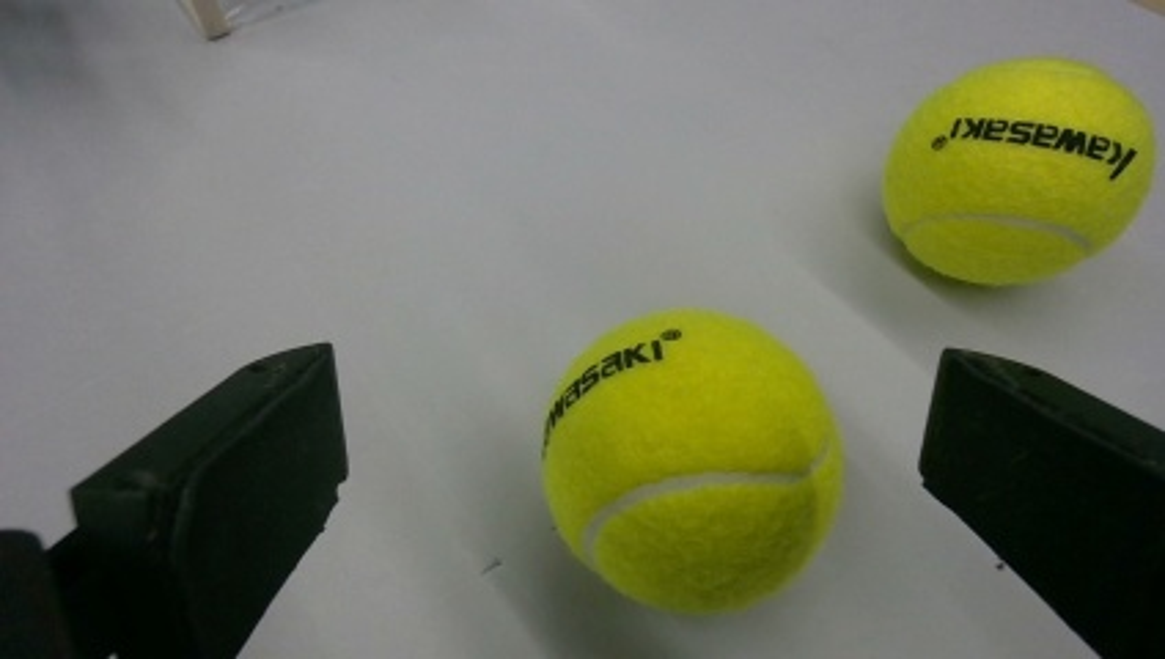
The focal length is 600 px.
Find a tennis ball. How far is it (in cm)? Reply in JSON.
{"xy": [693, 446], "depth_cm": 10.8}
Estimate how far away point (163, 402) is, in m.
0.180
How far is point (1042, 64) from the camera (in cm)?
16.1
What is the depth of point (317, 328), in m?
0.193
